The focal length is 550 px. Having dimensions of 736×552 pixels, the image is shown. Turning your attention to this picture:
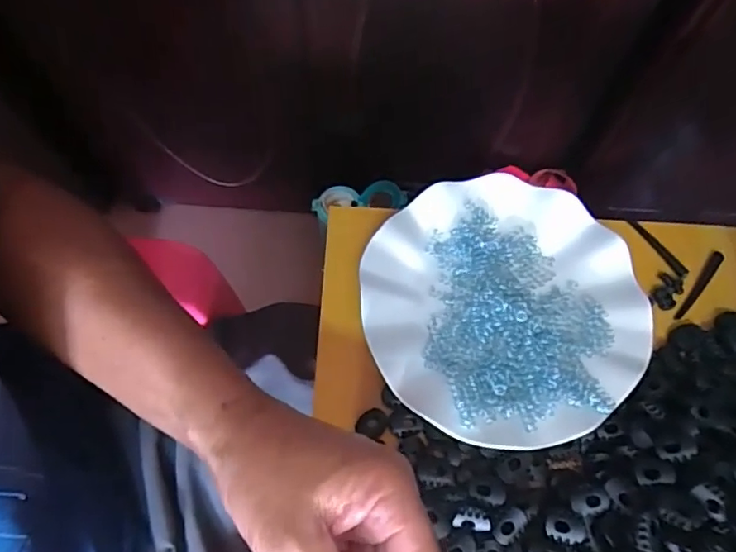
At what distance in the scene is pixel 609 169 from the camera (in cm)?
70.0

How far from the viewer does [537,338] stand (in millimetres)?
364

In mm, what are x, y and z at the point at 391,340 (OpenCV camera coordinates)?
(16, 42, 363)

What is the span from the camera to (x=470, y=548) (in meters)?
0.317

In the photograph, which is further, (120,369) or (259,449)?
(120,369)

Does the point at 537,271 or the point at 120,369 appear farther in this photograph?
the point at 537,271

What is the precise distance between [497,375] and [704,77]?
41.3 centimetres

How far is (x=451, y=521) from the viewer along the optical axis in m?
0.321

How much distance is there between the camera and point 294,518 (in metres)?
0.228

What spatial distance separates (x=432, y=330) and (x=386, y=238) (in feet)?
0.231

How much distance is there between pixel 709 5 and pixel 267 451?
1.690 ft

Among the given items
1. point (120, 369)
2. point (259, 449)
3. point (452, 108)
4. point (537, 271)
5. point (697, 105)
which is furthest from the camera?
point (452, 108)

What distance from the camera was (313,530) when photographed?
0.231 metres

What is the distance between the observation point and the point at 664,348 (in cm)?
37.7

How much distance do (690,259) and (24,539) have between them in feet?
1.459

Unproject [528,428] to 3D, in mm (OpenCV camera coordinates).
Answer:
(98, 93, 338)

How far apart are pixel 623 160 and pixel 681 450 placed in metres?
0.457

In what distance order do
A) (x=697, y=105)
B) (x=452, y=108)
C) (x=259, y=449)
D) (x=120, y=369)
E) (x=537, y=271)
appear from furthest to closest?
1. (x=452, y=108)
2. (x=697, y=105)
3. (x=537, y=271)
4. (x=120, y=369)
5. (x=259, y=449)

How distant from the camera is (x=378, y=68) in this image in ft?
2.290

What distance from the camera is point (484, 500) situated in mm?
322

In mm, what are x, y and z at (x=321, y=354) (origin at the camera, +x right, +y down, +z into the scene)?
(-33, 56, 392)

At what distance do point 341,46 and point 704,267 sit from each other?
0.469 meters

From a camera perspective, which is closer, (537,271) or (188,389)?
(188,389)
